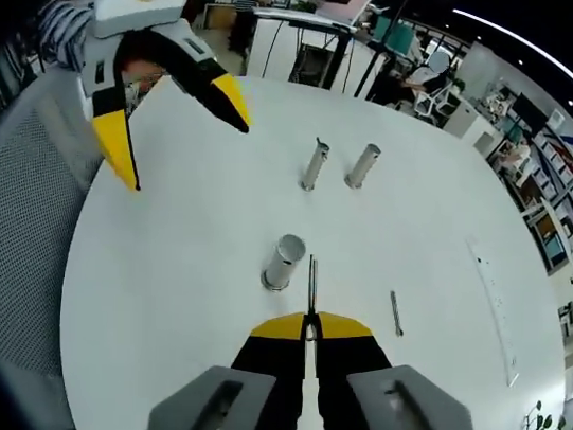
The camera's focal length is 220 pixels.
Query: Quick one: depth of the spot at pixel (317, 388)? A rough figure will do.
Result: Maybe 147 mm.
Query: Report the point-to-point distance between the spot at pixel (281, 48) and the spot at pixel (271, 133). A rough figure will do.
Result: Around 1676 mm.
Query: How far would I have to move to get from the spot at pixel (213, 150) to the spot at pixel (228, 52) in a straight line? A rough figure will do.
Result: My estimate is 3241 mm.
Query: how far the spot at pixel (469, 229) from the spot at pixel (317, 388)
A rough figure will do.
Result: Around 396 mm.
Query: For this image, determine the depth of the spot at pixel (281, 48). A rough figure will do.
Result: Somewhere near 1458 mm.
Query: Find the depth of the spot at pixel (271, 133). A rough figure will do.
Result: Close to 328 mm.
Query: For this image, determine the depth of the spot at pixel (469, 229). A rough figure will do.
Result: Looks like 328 mm.
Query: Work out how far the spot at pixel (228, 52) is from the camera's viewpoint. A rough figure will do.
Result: 2501 mm or so.
